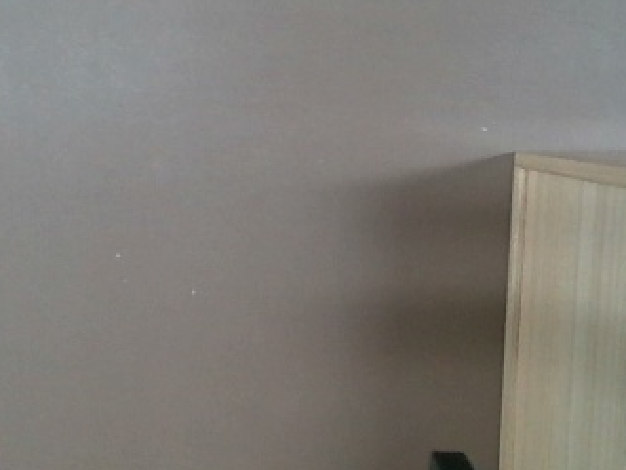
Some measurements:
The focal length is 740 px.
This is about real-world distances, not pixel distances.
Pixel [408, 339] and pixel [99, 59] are 12.8 in apart.
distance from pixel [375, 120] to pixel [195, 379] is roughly 9.8 in
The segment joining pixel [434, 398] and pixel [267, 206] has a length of 8.1 in.
